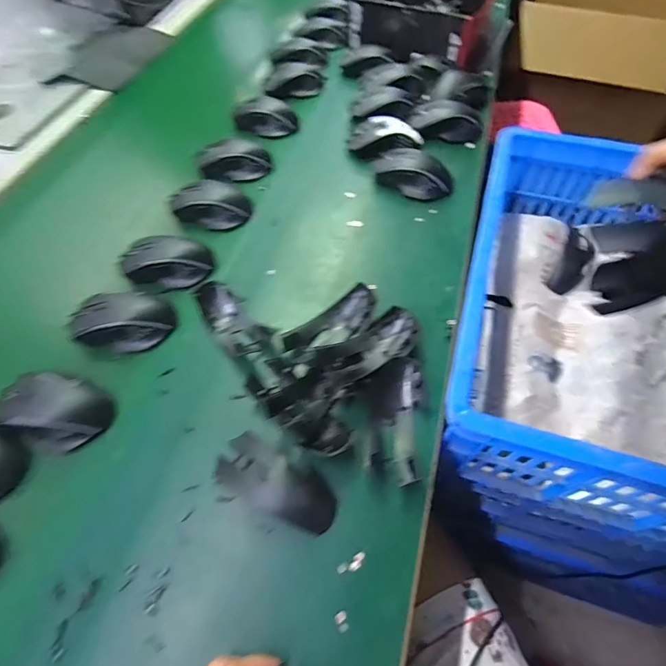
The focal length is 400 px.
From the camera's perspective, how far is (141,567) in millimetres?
339

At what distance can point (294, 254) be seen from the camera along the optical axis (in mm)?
530

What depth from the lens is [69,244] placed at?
2.436ft

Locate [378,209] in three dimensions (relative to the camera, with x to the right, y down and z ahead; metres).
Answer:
(0.063, -0.172, 0.562)

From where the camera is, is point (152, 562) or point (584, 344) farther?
point (584, 344)

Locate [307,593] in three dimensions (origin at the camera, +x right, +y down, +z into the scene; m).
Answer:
(-0.021, 0.212, 0.323)

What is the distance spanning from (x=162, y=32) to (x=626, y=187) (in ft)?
3.221

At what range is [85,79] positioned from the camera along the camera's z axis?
0.764 meters

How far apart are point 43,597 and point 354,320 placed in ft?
1.192

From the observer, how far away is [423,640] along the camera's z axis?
0.470m

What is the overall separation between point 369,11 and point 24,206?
0.688m

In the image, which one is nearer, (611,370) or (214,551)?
(214,551)

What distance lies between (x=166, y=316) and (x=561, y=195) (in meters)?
0.588

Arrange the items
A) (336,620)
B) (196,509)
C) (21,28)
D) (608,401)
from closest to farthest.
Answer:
(336,620), (196,509), (608,401), (21,28)

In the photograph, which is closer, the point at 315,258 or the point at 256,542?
the point at 256,542

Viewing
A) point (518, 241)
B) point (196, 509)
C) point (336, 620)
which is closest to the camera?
point (336, 620)

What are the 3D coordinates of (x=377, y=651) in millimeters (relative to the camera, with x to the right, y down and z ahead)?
(34, 244, 303)

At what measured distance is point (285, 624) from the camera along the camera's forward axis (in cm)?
31.3

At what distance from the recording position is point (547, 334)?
0.536 m

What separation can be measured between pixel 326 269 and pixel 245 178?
8.75 inches

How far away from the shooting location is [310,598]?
1.052 ft

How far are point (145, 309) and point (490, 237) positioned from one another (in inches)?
15.96

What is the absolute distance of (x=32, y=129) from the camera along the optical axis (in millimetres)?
696
